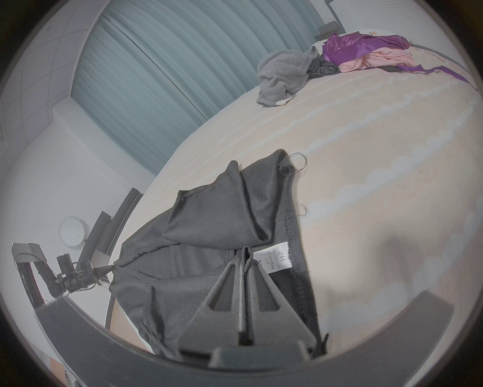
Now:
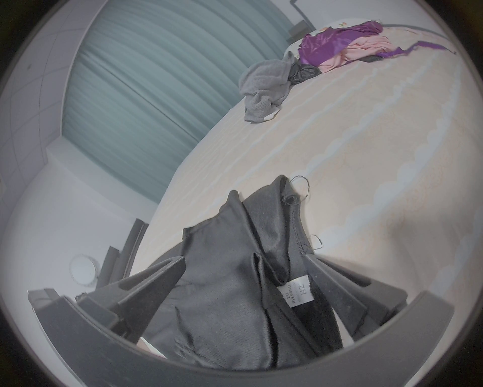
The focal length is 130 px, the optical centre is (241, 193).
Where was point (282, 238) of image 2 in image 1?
[271, 202]
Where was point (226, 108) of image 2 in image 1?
[240, 91]
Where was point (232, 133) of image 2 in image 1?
[242, 114]
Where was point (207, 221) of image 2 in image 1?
[203, 186]
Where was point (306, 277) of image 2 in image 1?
[286, 243]
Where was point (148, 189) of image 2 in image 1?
[149, 160]
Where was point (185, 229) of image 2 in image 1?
[180, 191]
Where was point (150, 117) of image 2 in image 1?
[163, 88]
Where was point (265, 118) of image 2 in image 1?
[277, 103]
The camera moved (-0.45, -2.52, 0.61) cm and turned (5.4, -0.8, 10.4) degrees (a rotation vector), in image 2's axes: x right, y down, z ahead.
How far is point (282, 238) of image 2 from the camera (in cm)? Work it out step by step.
In image 1: (271, 202)
Lens distortion: small
With the camera's turn undone = (271, 202) rotated by (-5.4, 0.8, -10.4) degrees = (275, 209)
Disparity in y = 209 - 238 = -29 px
Pixels from centre = 209 - 193 = 16 px
Depth = (focal length × move down - pixels from centre × move ahead) / disparity = (130 × (-2.52) - 16 × 0.61) / (-29) = (-327.6 - 9.76) / (-29) = -337.36 / (-29) = 11.6 cm
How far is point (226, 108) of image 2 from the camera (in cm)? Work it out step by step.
In image 1: (240, 91)
Lens distortion: too large to triangulate
Depth by eye ≈ 128.4 cm
